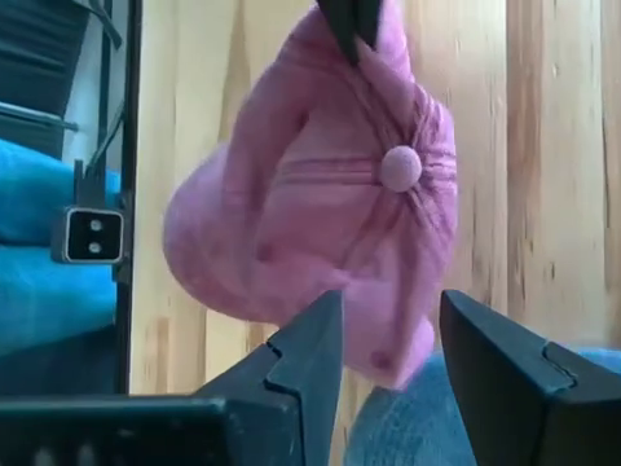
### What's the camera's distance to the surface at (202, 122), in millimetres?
346 millimetres

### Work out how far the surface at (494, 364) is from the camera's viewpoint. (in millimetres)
69 millimetres

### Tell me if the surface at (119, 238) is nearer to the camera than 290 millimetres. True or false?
false

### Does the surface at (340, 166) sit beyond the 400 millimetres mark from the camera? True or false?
false

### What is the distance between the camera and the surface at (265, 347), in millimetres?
72 millimetres

